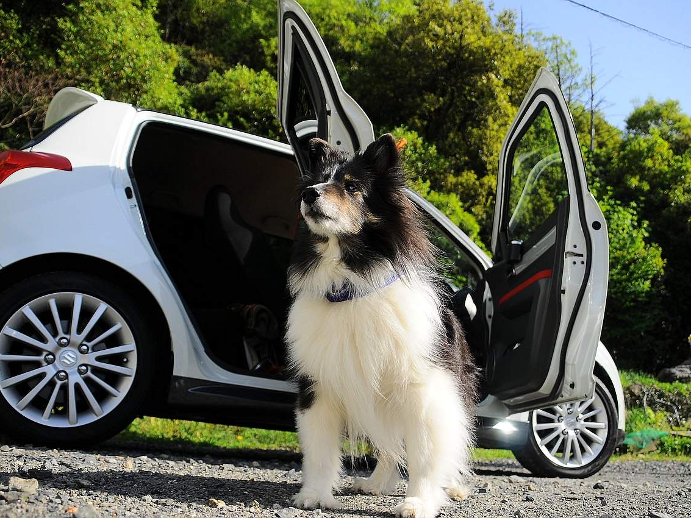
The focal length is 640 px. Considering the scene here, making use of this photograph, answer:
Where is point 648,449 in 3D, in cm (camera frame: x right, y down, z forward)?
(371, 234, 780)

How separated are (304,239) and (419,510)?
1.25 metres

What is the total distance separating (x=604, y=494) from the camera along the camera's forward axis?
11.8 ft

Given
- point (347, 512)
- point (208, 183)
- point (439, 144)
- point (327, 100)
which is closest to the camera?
point (347, 512)

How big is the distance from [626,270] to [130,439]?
35.9 ft

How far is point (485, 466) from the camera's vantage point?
5.65 m

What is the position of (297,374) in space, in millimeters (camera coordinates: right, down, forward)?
(-210, 512, 2835)

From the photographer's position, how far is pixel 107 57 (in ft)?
47.9

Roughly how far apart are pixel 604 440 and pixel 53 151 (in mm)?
3870

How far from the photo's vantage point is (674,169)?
53.3 ft

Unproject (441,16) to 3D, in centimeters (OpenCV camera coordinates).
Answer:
(260, -659, 1734)

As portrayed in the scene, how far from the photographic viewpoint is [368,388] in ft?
8.86

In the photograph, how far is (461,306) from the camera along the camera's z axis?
3905 millimetres

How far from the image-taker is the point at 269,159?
4.82 m

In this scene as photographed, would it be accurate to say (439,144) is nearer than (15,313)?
No

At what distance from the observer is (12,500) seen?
81.1 inches

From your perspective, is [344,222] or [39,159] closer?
[344,222]

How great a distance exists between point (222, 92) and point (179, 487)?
13.6 m

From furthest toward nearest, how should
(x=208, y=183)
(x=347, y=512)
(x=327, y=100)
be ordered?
(x=208, y=183)
(x=327, y=100)
(x=347, y=512)

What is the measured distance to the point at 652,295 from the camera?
1407 centimetres

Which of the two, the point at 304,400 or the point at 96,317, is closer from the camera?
the point at 304,400

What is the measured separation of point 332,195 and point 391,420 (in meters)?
1.01

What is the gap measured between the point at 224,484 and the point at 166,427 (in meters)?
3.55
